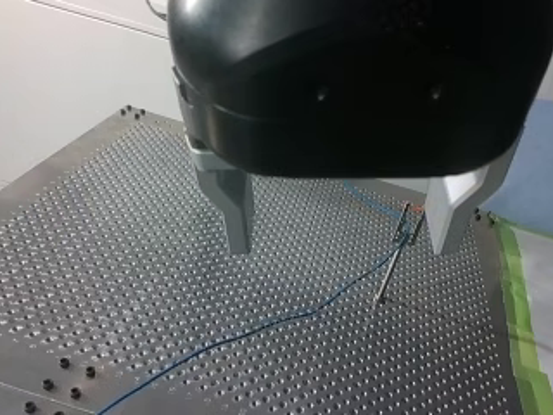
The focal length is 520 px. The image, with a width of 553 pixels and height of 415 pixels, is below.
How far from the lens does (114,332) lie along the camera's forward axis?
0.622 m

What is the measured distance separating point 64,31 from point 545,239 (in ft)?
4.677

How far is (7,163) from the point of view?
1938mm

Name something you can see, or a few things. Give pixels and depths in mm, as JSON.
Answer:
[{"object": "table", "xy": [59, 260], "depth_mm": 708}]

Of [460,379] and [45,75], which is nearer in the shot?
[460,379]

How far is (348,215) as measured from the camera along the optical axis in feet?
3.163

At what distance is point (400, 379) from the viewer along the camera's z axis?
0.646 metres

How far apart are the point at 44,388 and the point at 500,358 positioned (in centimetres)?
57.5

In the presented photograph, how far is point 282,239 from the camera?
855 millimetres

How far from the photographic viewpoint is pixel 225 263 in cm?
77.3

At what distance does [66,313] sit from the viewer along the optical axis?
63.2 centimetres

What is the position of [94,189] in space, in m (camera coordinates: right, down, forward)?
(-0.294, -0.029, 0.866)

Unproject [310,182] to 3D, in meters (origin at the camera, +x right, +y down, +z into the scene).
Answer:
(0.067, -0.050, 1.040)

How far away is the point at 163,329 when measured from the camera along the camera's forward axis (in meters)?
0.640

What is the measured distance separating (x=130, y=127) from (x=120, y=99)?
0.669 m

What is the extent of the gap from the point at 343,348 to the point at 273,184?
1.355 ft

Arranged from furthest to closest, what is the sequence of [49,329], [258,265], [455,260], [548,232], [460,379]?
[548,232] > [455,260] > [258,265] > [460,379] > [49,329]

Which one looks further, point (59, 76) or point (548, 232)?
point (59, 76)
